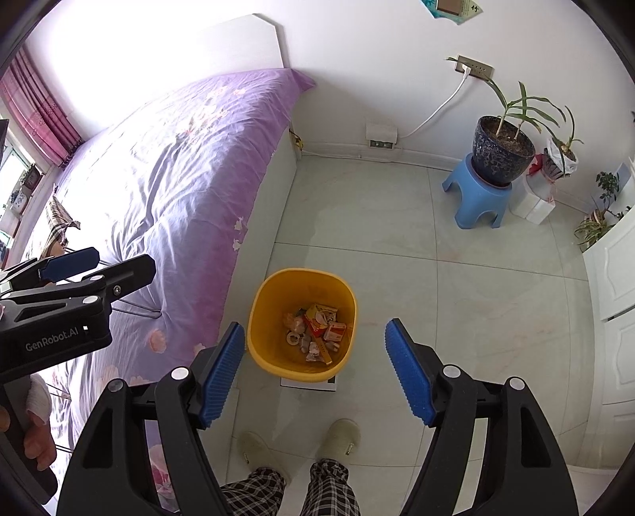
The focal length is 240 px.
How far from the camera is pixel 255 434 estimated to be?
66.9 cm

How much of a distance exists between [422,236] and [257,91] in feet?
2.704

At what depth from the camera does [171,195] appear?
50.4cm

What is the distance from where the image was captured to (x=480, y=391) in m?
0.071

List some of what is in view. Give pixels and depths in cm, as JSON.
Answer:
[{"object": "floor", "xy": [457, 286], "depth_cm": 81.2}]

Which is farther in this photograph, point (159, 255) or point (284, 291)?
point (284, 291)

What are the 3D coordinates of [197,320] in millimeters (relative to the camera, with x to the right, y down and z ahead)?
(-237, 118, 435)

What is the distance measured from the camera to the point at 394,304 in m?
0.819

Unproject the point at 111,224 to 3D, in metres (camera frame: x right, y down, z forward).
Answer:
(-0.635, -0.115, 0.549)

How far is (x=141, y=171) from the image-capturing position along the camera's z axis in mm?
623

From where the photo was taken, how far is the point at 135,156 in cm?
69.2

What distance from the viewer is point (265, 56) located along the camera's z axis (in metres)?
0.694

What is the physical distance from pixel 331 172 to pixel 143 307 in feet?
3.233

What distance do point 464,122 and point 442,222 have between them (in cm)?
47.7

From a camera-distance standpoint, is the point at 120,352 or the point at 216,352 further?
the point at 120,352

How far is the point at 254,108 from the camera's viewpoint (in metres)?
0.617

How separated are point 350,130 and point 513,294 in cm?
101.7

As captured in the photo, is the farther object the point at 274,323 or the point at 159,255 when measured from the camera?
the point at 274,323
